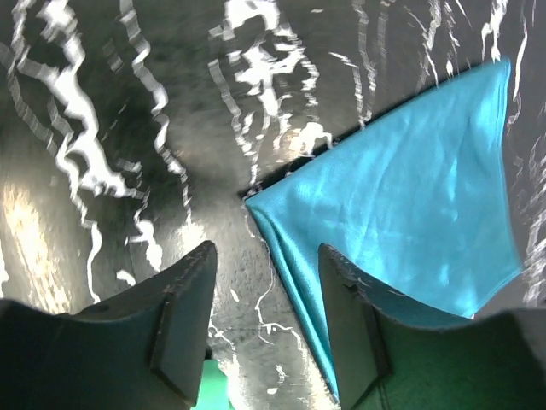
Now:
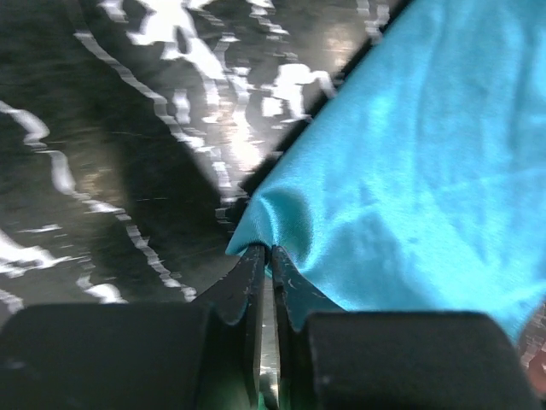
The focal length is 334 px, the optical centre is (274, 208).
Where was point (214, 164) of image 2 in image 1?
[252, 166]
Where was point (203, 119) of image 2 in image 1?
[256, 136]
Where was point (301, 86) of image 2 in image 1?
[315, 138]
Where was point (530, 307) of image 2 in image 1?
hidden
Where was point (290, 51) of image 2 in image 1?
[316, 115]
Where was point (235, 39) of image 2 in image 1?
[290, 96]
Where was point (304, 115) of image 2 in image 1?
[311, 155]
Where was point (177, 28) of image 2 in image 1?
[261, 80]
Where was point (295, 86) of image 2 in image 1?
[312, 136]
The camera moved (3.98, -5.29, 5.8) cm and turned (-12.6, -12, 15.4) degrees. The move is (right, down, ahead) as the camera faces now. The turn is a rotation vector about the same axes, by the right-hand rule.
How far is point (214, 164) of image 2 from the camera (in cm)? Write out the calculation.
In image 1: (252, 166)
Lens distortion: small
Corrected for the turn = (252, 166) rotated by (12.6, 12, -15.4) degrees = (301, 87)
Disparity in x = 301 − 214 = 87 px
Pixels from centre = 301 − 274 = 27 px
Depth = (focal length × move right − pixels from centre × move ahead) / disparity = (334 × 3.98 − 27 × 5.8) / 87 = (1329.32 − 156.6) / 87 = 1172.72 / 87 = 13.5 cm
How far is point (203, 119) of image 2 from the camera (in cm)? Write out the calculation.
In image 1: (256, 136)
Lens distortion: small
Corrected for the turn = (256, 136) rotated by (12.6, 12, -15.4) degrees = (297, 52)
Disparity in x = 297 − 203 = 94 px
Pixels from centre = 297 − 274 = 23 px
Depth = (focal length × move right − pixels from centre × move ahead) / disparity = (334 × 3.98 − 23 × 5.8) / 94 = (1329.32 − 133.4) / 94 = 1195.92 / 94 = 12.7 cm
